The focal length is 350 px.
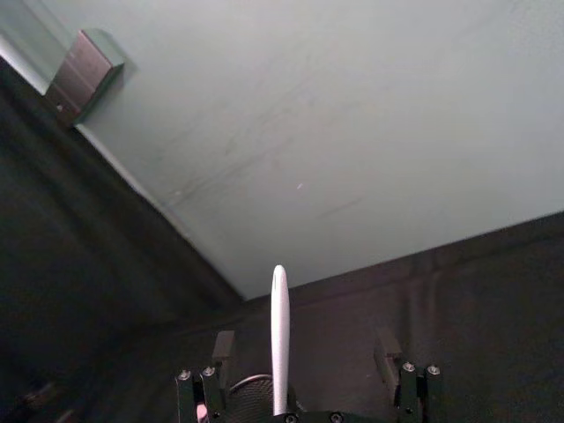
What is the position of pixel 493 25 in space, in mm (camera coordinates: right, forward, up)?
(314, 510, 276)

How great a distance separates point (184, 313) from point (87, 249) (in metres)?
0.326

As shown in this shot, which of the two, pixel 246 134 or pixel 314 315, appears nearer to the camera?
pixel 314 315

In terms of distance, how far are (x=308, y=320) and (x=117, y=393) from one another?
0.423m

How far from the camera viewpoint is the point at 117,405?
58.4cm

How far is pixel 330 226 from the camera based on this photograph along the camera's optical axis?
0.828 metres

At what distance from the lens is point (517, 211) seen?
0.658m

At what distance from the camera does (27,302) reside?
0.825m

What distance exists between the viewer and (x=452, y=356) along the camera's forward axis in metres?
0.288

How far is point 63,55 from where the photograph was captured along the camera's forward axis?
80.2 cm

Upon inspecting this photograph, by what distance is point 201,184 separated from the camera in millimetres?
896

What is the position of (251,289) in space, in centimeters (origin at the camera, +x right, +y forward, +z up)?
(-9.2, 107.1, -23.9)

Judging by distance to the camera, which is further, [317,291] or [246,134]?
[246,134]

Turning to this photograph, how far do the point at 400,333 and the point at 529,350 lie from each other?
10.8 centimetres

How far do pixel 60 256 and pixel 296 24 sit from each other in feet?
2.576

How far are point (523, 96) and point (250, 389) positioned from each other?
59.4cm

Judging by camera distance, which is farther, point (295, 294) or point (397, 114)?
point (397, 114)

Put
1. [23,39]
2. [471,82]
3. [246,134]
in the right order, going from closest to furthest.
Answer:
[471,82], [246,134], [23,39]

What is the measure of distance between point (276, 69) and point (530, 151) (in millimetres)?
474

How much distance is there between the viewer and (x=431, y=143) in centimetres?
63.8

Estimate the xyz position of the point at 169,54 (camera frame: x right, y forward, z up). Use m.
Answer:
(-0.232, 0.715, 0.327)

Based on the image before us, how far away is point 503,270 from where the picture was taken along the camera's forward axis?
0.314 meters

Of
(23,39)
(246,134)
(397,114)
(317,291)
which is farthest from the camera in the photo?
(23,39)
